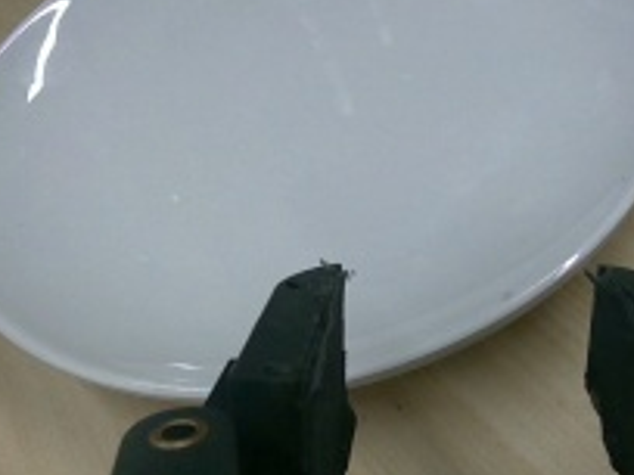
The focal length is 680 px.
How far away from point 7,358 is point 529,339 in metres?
0.134

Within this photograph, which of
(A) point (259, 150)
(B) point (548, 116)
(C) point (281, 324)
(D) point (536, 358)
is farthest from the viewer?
(A) point (259, 150)

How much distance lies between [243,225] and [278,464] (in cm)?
11.8

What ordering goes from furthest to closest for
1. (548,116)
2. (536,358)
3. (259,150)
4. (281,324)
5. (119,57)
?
(119,57), (259,150), (548,116), (536,358), (281,324)

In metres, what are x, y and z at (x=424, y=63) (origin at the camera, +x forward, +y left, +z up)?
(0.209, -0.034, 0.054)

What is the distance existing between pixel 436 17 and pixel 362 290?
105 millimetres

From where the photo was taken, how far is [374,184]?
18.5 cm

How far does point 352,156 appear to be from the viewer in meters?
0.194

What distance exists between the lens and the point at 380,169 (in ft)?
0.618

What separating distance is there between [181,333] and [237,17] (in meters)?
0.128

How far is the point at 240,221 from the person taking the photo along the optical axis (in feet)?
0.618

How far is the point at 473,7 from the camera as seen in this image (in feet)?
0.706

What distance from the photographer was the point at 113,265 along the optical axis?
183 millimetres

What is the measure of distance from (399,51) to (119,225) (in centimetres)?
10.0

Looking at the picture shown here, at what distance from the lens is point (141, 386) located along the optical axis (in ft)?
0.458

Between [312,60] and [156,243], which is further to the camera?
[312,60]

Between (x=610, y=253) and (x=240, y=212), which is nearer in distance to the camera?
(x=610, y=253)

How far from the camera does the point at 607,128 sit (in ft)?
0.532

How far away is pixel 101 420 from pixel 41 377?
0.92 inches

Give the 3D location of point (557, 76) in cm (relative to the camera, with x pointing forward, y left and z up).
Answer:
(18.6, -6.8, 4.6)

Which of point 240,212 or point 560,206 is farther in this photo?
point 240,212

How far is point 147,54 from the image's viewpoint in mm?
237

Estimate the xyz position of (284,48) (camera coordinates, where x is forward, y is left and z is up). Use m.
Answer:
(0.229, 0.010, 0.062)
